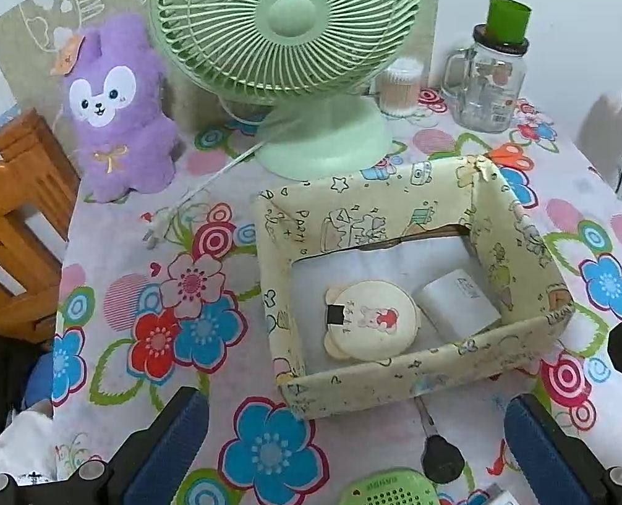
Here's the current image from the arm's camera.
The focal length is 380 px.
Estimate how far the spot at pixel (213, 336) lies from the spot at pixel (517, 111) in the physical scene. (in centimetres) 53.3 centimeters
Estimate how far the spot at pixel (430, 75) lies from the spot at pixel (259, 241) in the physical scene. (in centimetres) 44.7 centimeters
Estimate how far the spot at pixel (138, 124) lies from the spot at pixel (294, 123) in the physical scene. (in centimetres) 18.6 centimeters
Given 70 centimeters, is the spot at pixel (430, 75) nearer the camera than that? Yes
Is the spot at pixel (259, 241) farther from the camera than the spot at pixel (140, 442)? Yes
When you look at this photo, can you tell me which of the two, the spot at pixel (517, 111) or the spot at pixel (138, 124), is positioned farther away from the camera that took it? The spot at pixel (517, 111)
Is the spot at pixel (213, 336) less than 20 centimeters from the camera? No
